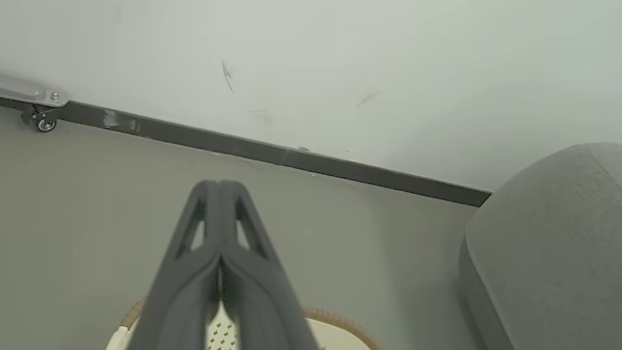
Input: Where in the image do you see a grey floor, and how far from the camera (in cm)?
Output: column 12, row 251, 58.4 cm
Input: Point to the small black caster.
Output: column 43, row 123
